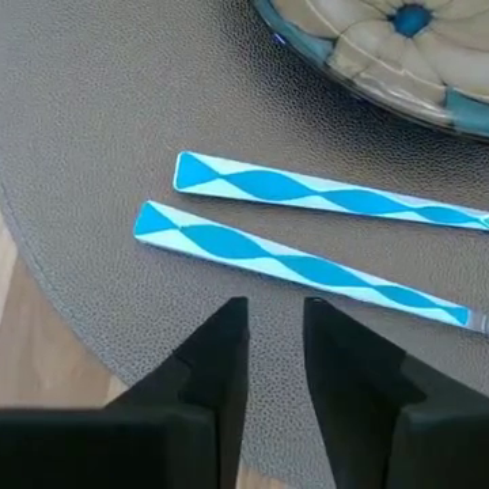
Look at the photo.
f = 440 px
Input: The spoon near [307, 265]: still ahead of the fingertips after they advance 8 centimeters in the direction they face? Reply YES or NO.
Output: NO.
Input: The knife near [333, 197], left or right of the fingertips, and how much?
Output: Estimate: 2.5 centimeters right.
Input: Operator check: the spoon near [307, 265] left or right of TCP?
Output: Right, no doubt.
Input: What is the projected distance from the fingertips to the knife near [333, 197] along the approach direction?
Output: Still 6.5 centimeters.
